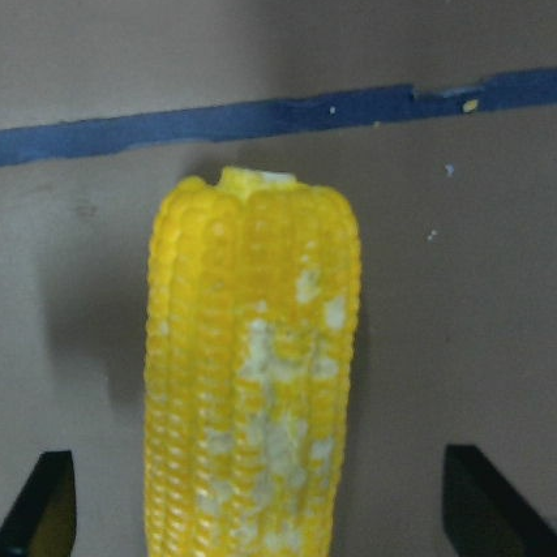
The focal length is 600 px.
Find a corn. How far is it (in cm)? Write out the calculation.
Pixel: (253, 262)
Edge pixels: (147, 360), (349, 368)
Apparent size = sqrt((349 - 147)^2 + (368 - 360)^2) = 202 px
Actual size: about 4.9 cm
Depth = focal length * actual size / apparent size = 600 * 4.9 / 202 = 14.6 cm
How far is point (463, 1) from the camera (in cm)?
16.1
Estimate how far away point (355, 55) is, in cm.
16.3
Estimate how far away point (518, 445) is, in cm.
18.5
